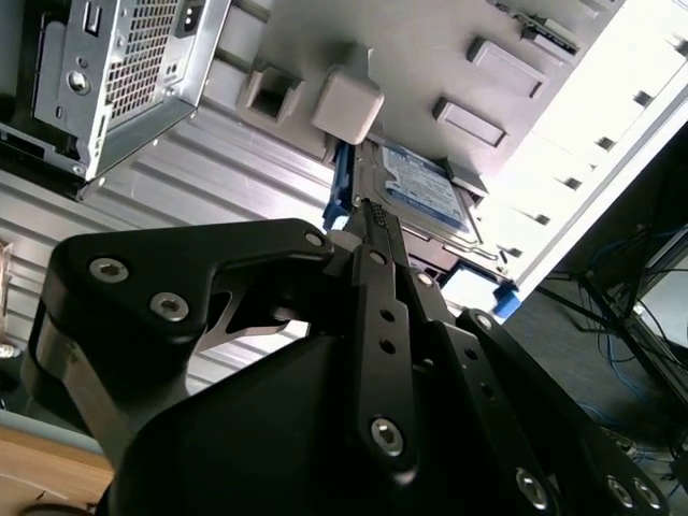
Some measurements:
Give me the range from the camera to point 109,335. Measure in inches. Around 2.7 inches.
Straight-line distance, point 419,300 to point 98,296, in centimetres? Around 7.5 centimetres.
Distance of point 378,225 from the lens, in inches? Around 5.9 inches.
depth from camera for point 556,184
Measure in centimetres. Around 36.7 centimetres.
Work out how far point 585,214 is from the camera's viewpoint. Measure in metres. Around 0.380 metres.
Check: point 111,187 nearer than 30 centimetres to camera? No.
